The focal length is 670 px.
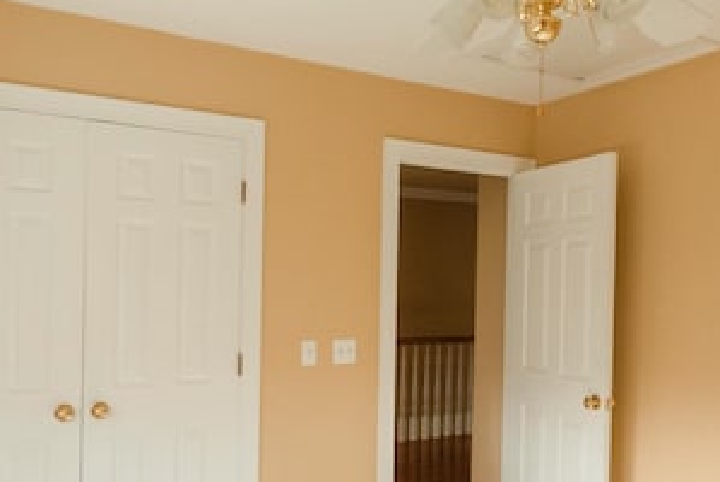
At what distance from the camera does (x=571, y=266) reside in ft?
10.1

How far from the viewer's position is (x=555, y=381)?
3.15m

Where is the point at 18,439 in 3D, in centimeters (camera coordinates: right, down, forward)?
(-124, 74, 256)

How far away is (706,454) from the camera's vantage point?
2.61m

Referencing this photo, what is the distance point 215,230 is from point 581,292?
1.66 m

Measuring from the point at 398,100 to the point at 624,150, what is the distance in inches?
44.0

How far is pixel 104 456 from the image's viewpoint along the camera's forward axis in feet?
8.78

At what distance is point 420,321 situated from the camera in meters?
6.77

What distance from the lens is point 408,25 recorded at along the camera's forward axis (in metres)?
2.67

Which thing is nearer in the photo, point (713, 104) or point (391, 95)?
point (713, 104)

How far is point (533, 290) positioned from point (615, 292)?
439 mm

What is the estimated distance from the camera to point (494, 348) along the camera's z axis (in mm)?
3908

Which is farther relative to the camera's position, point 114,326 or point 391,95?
point 391,95

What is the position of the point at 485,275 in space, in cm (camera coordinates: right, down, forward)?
(79, 22, 406)

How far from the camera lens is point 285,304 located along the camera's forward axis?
3.02 meters

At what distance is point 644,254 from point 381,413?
1454 mm

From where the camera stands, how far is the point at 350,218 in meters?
3.18

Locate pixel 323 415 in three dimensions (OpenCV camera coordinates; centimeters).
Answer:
(-15, 82, 309)

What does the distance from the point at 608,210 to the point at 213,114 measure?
1.75 meters

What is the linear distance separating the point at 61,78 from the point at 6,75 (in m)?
0.18

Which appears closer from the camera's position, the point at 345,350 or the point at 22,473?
the point at 22,473
